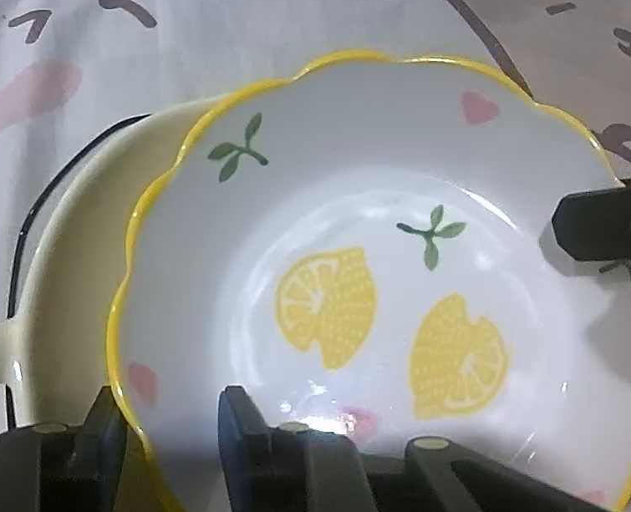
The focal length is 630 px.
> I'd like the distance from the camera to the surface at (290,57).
approximately 11.2 inches
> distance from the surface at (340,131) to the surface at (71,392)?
approximately 4.0 inches
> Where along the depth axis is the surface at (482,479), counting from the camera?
approximately 3.6 inches
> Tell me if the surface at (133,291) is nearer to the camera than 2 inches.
nope
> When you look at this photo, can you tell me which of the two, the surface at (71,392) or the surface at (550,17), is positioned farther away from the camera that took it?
the surface at (550,17)
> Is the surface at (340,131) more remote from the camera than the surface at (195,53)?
nope
